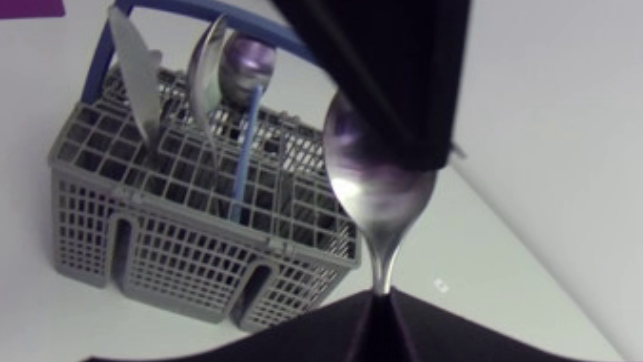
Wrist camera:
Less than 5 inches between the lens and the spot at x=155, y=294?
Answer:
no
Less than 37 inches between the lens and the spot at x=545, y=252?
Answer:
yes
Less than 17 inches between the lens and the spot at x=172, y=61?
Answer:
no
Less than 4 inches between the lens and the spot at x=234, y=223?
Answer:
no
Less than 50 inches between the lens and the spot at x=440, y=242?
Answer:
yes
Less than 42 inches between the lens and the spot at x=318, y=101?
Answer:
yes
